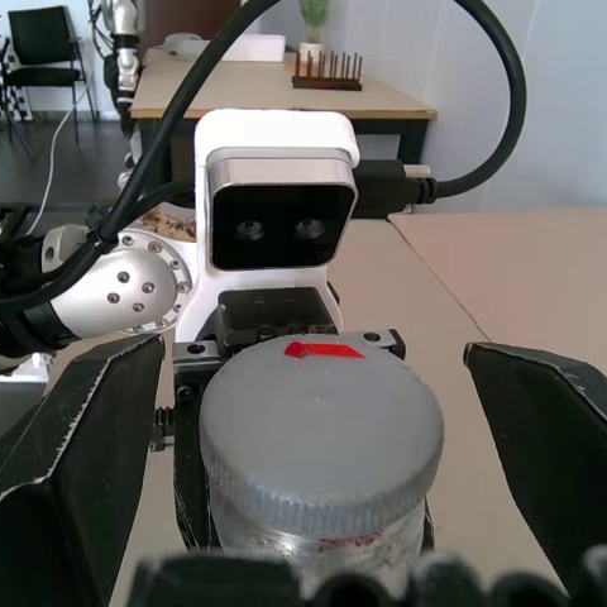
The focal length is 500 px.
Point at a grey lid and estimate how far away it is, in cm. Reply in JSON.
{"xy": [323, 445], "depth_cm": 8.6}
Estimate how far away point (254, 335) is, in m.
0.149
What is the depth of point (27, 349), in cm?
25.8
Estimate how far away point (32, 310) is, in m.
0.237
